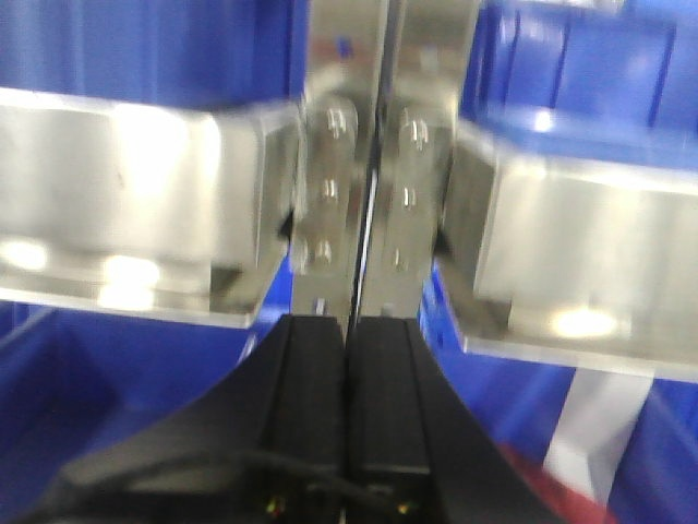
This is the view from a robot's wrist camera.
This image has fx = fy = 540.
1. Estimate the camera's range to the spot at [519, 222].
About 24.9 centimeters from the camera.
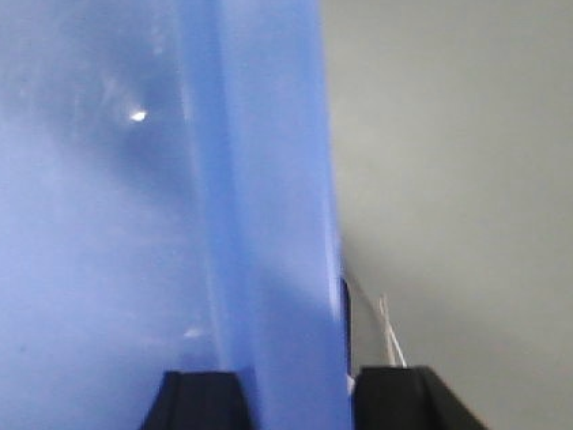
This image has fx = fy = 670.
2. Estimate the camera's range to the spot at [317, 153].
About 10.2 centimeters from the camera.
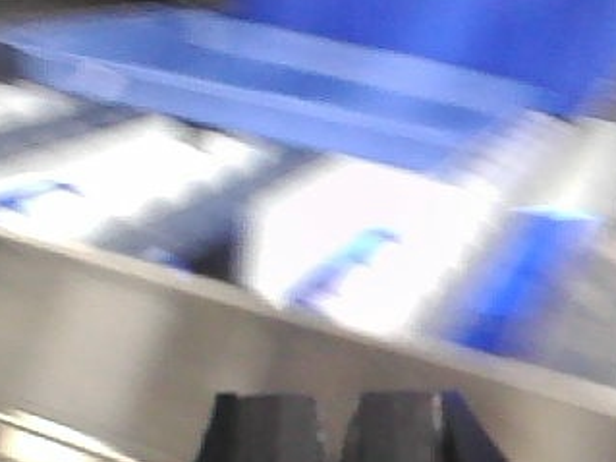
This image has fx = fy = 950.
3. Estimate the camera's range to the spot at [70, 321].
About 33.1 centimeters from the camera.
